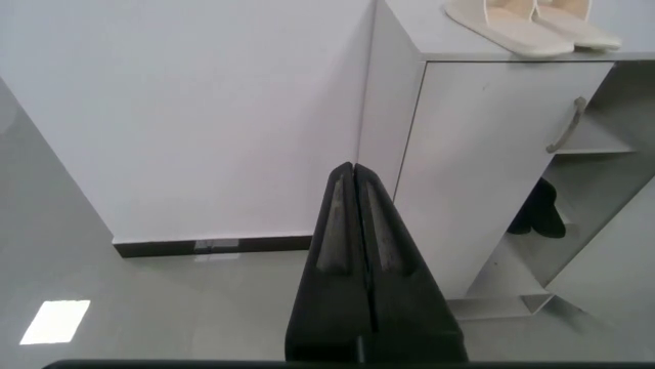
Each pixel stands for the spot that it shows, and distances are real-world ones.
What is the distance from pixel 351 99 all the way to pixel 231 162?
0.297 metres

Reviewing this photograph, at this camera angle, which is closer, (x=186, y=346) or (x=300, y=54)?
(x=300, y=54)

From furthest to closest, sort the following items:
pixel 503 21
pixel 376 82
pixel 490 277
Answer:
1. pixel 490 277
2. pixel 376 82
3. pixel 503 21

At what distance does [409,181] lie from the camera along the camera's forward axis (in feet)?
1.587

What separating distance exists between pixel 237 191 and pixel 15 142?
3.347 feet

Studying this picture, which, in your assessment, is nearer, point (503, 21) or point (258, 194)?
point (503, 21)

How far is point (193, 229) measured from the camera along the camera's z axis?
0.895 meters

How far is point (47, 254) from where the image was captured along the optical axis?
3.149ft

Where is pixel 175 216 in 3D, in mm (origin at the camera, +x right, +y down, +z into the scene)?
(-391, 70, 855)

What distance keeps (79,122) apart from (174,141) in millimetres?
172

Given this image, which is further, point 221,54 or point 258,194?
point 258,194

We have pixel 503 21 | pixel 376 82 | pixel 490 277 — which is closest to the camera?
pixel 503 21

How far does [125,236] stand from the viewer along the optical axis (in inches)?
35.17

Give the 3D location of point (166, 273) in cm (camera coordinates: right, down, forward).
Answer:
(-45.0, 23.4, 92.6)

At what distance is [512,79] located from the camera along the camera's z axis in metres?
0.377

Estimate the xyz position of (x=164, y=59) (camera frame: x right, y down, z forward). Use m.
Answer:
(-0.277, -0.220, 0.560)

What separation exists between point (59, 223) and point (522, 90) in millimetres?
1256

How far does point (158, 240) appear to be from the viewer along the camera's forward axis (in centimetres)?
91.5

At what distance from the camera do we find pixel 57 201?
1070 mm

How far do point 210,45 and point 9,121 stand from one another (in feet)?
3.948

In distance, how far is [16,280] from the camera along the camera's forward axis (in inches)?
35.83

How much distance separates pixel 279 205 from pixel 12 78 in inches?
22.01

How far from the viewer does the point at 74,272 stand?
926 mm
